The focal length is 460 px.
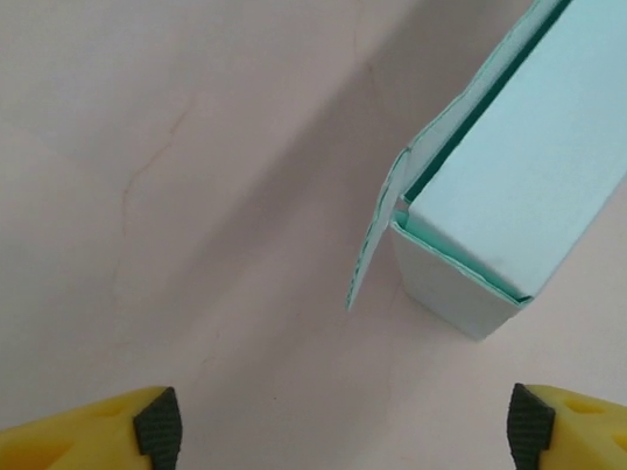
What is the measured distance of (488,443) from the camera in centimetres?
18.8

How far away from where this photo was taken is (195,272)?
24.5cm

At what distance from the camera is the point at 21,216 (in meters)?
0.283

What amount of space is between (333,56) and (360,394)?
18.6 centimetres

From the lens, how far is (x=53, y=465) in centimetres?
6.5

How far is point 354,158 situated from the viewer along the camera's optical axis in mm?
243

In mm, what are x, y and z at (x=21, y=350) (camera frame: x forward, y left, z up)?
(255, 159, -63)

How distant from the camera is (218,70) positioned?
28.2 centimetres

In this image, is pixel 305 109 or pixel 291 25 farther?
pixel 291 25

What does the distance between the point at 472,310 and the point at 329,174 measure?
11.8 centimetres

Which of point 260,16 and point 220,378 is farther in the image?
point 260,16

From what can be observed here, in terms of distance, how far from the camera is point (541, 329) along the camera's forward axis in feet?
0.643

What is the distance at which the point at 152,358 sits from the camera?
23.6 cm

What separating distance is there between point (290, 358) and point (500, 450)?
100 millimetres

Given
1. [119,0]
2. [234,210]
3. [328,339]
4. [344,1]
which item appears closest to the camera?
[328,339]

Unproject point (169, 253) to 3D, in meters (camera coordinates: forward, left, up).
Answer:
(0.252, 0.077, -0.010)

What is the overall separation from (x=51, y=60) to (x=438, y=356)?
12.31 inches
